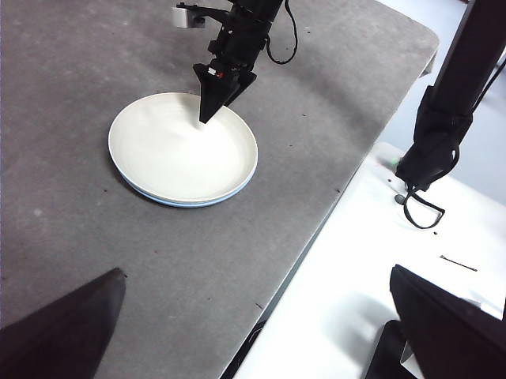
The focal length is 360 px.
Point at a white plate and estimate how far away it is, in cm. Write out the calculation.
Pixel: (182, 161)
Endpoints: (113, 123), (249, 177)
Apparent size = sqrt((249 - 113)^2 + (177 - 123)^2) = 146 px
Real size ≈ 20.2 cm
Distance from the camera = focal length * real size / apparent size = 360 * 20.2 / 146 = 49.8 cm
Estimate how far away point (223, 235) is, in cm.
47.0
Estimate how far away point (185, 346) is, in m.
0.386
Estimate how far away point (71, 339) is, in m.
0.093
